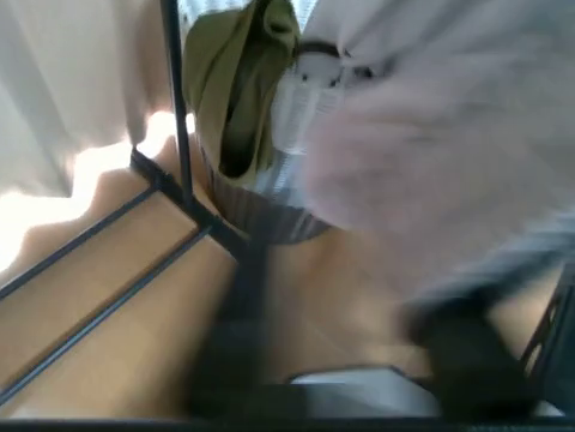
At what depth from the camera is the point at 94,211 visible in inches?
33.77

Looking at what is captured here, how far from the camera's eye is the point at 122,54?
75.0 centimetres

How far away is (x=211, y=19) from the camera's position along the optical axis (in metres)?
0.480

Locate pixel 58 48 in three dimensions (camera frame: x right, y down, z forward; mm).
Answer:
(-378, -276, 653)

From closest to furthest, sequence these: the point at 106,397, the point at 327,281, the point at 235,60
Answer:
the point at 235,60 → the point at 106,397 → the point at 327,281

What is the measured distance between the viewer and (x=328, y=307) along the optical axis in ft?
2.737

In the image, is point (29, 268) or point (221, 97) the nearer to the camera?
point (221, 97)

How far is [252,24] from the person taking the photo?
0.446 meters

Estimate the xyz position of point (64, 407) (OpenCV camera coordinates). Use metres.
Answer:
(-0.378, 0.324, 0.673)

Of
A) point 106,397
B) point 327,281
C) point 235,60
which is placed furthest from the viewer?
point 327,281

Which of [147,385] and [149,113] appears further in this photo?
[149,113]

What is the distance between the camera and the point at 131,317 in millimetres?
764

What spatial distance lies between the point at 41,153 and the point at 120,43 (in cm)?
24.8

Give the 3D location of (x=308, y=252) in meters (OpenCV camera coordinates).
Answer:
(0.048, 0.081, 0.895)

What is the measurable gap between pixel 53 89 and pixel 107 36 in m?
0.132

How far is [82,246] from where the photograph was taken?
0.817 meters

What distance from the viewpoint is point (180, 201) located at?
89.2 cm

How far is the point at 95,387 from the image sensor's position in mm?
695

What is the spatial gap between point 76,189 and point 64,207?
4.5cm

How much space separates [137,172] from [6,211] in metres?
0.262

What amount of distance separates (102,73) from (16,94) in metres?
0.162

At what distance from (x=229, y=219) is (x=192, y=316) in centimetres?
21.9

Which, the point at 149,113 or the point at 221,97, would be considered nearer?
the point at 221,97
